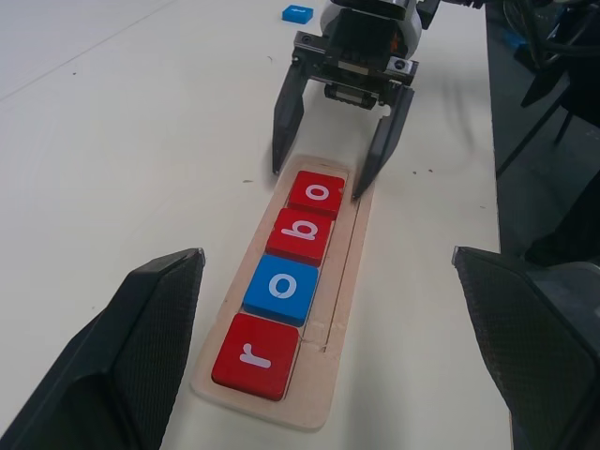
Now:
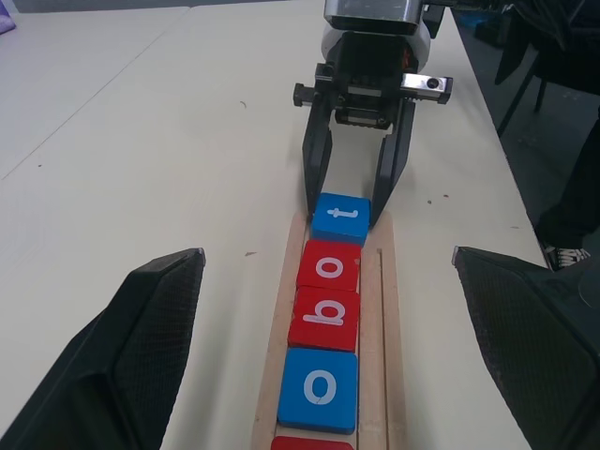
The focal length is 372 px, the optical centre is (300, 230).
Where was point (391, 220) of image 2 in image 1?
[372, 191]
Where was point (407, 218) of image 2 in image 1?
[387, 193]
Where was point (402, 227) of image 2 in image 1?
[381, 199]
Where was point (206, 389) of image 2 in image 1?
hidden
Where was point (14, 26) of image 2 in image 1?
out of view
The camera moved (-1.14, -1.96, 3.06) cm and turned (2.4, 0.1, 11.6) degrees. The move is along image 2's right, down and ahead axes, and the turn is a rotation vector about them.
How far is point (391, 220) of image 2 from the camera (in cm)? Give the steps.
Same point in image 1: (372, 191)
Lens distortion: small
Without the rotation = (372, 191) rotated by (-2.4, -0.1, -11.6) degrees = (363, 193)
Parallax in x = 363 − 391 = -28 px
Pixels from centre = 363 − 300 = 63 px
Depth = (focal length × move right − pixels from centre × move ahead) ÷ parallax = (372 × (-1.14) − 63 × 3.06) ÷ (-28) = (-424.08 − 192.78) ÷ (-28) = -616.86 ÷ (-28) = 22.0 cm
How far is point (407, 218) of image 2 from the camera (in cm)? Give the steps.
Same point in image 1: (387, 193)
Lens distortion: small
Without the rotation = (387, 193) rotated by (-2.4, -0.1, -11.6) degrees = (378, 192)
Parallax in x = 378 − 407 = -29 px
Pixels from centre = 378 − 300 = 78 px
Depth = (focal length × move right − pixels from centre × move ahead) ÷ parallax = (372 × (-1.14) − 78 × 3.06) ÷ (-29) = (-424.08 − 238.68) ÷ (-29) = -662.76 ÷ (-29) = 22.9 cm
